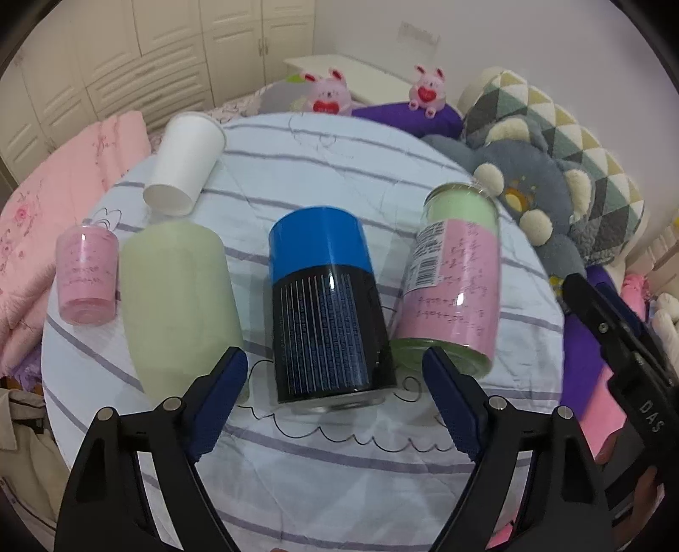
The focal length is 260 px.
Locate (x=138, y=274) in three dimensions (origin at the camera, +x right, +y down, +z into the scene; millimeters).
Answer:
(-105, -3, 111)

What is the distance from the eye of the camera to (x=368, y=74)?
3.351 ft

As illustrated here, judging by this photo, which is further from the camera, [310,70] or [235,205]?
[310,70]

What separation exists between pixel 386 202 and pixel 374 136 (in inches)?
4.62

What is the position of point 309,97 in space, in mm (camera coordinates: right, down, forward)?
(-54, -394, 464)

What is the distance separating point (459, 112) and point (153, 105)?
168.1cm

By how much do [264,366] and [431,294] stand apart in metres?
0.112

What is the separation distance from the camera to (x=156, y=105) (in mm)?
1073

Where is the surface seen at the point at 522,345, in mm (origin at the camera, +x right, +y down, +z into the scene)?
(157, 55, 174)

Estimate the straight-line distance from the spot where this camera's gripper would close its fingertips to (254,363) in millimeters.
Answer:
63

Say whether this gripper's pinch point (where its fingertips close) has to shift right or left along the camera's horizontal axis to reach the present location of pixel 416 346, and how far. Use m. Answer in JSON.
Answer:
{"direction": "right", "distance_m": 0.043}

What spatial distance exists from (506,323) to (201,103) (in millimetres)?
1922

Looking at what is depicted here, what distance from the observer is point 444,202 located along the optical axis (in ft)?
0.552

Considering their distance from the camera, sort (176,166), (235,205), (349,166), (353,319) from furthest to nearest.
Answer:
(349,166) > (235,205) > (176,166) > (353,319)

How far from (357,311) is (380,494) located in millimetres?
122

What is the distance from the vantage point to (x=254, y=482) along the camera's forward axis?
0.121m

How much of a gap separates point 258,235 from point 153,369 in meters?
0.134

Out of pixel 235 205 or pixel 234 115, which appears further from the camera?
pixel 234 115

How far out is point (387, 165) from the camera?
260 millimetres

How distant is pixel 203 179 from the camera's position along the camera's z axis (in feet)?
0.688

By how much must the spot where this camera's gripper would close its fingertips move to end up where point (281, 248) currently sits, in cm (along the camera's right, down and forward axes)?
(-2.9, -5.2, 1.4)

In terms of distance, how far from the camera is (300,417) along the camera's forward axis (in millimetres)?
146

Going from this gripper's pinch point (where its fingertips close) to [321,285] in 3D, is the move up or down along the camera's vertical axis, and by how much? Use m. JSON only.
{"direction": "up", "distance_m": 0.032}

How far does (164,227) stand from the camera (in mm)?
125

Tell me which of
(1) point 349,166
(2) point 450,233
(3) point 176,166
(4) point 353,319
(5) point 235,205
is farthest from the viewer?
(1) point 349,166

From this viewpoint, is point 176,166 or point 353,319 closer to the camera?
point 353,319

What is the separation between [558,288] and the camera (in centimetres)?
45.1
